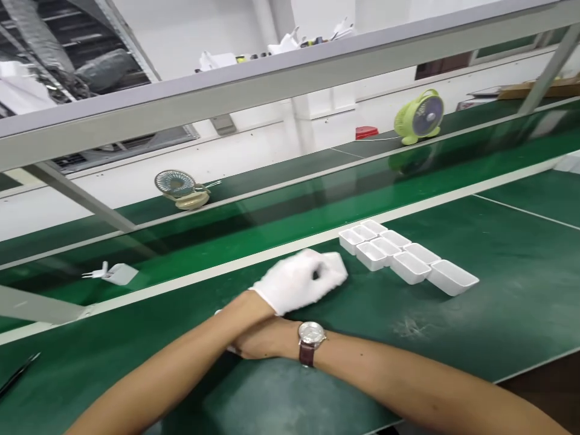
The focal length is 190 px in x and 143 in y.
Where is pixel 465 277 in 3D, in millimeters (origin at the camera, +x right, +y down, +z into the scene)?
(284, 128, 316)

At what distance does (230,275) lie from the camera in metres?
0.463

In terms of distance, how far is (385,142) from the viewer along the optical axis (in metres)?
1.278

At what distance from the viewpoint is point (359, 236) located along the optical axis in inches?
17.76

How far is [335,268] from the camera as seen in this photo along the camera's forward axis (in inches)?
12.95

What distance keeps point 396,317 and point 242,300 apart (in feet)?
0.851

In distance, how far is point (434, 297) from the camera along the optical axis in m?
0.344

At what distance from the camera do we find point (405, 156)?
3.531 ft

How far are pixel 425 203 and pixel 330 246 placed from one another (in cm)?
32.7

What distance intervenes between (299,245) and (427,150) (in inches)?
43.65

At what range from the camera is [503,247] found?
0.414 m

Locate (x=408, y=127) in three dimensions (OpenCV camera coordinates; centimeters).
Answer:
(54.5, -55.3, 90.4)

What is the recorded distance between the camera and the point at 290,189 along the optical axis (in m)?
2.128

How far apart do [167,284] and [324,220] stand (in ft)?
1.579

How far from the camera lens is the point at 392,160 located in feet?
3.629

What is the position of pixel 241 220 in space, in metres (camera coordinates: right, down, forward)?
(-0.242, 0.021, 0.933)
